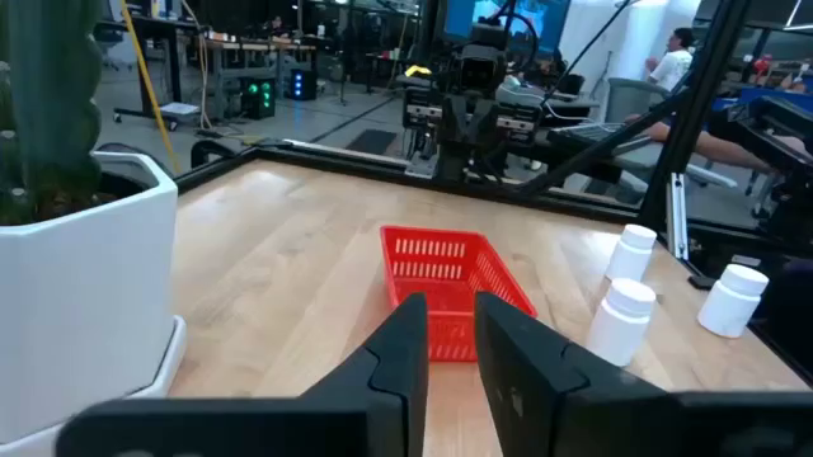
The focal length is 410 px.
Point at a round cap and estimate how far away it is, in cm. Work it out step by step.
Location: (630, 297)
Opposite edges: (610, 289), (652, 306)
Apparent size = sqrt((652 - 610)^2 + (306 - 289)^2) = 45 px
Physical size: about 3.6 cm
Distance from the camera = focal length * physical size / apparent size = 410 * 3.6 / 45 = 32.8 cm
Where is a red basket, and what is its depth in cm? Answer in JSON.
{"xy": [445, 264], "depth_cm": 43.1}
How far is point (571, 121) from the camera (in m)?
1.152
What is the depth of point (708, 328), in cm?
44.3
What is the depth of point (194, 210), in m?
0.515
